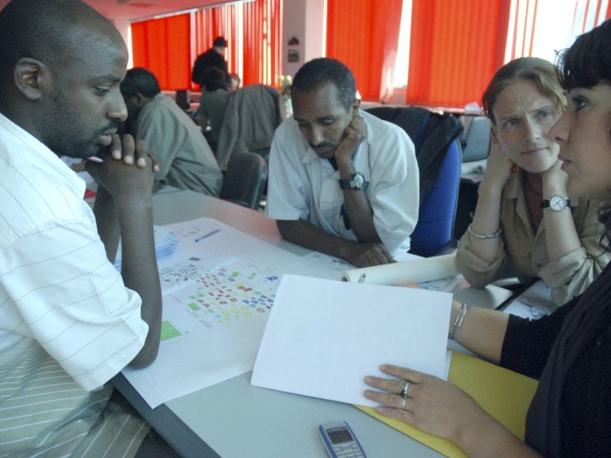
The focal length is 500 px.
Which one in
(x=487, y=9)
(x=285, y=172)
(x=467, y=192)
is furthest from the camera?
(x=487, y=9)

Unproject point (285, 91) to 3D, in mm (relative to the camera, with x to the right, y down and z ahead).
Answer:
(-232, -1578, 5763)

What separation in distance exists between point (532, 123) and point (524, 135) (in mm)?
33

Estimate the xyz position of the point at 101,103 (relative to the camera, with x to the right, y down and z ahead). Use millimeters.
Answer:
(-372, -229, 910)

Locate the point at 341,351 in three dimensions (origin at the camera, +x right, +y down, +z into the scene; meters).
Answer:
(0.06, 0.22, 0.89)

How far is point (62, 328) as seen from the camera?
30.8 inches

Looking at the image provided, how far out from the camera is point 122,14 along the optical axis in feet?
34.0

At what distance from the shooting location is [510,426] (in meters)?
0.80

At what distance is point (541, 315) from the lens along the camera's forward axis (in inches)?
45.7

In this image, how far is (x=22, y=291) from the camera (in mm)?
745

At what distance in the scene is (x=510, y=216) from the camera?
140 cm

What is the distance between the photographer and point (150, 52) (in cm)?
1067

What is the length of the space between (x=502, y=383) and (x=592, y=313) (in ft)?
0.74

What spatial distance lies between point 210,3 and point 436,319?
348 inches

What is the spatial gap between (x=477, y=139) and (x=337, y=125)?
2351 mm

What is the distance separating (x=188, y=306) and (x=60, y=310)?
39 cm

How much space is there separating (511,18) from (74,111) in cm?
493

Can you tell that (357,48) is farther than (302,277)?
Yes

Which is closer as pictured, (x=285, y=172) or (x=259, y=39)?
(x=285, y=172)

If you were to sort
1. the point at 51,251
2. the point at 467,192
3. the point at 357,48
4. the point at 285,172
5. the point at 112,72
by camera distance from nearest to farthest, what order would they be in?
the point at 51,251 → the point at 112,72 → the point at 285,172 → the point at 467,192 → the point at 357,48

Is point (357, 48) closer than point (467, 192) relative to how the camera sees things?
No

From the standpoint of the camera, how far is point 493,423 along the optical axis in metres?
0.74

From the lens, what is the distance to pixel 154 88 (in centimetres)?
301
